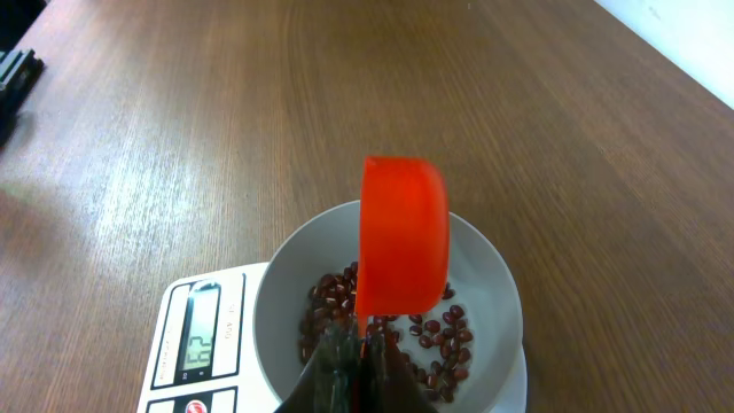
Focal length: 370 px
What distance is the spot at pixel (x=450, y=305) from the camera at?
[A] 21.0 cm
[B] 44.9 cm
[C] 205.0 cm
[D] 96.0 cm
[A] 21.0 cm
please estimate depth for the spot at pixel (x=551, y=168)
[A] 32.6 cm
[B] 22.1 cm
[A] 32.6 cm
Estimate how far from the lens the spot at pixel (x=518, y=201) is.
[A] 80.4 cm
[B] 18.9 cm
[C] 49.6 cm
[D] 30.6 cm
[D] 30.6 cm
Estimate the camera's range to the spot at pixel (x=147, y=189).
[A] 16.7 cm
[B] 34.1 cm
[B] 34.1 cm
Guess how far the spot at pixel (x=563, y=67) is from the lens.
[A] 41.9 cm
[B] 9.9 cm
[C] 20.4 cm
[A] 41.9 cm
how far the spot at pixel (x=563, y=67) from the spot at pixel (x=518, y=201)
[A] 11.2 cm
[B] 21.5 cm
[B] 21.5 cm
